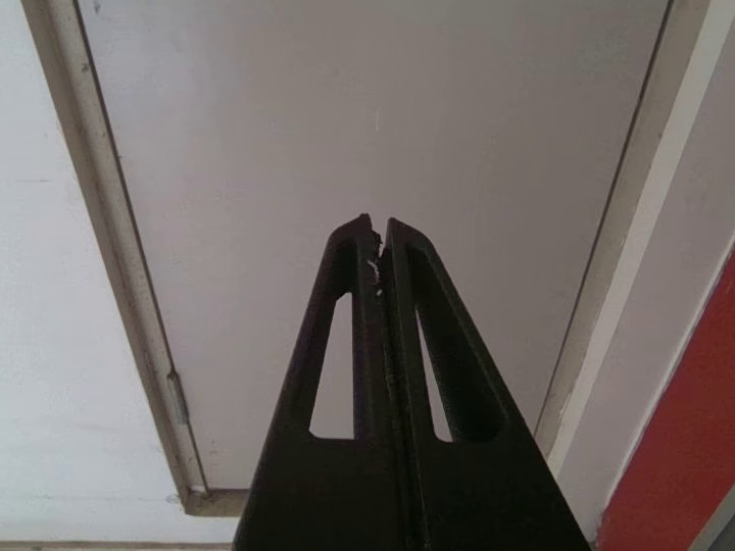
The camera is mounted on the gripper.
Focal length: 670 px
[request] depth of point x=671, y=472
A. 34.2 centimetres
B. 53.9 centimetres
C. 84.9 centimetres
D. 21.7 centimetres
[reply] C. 84.9 centimetres
[request] How much farther from the camera is point x=177, y=442 than point x=697, y=373?
A. 92.2 centimetres
B. 43.2 centimetres
C. 20.3 centimetres
[reply] C. 20.3 centimetres
[request] Which has the larger depth value, point x=213, y=37 or point x=684, y=267?
A. point x=684, y=267
B. point x=213, y=37
[reply] A. point x=684, y=267
[request] How far away does point x=723, y=157 sit from the point where this was shot?
A. 29.2 centimetres
B. 19.7 centimetres
C. 43.3 centimetres
D. 64.3 centimetres
[reply] D. 64.3 centimetres
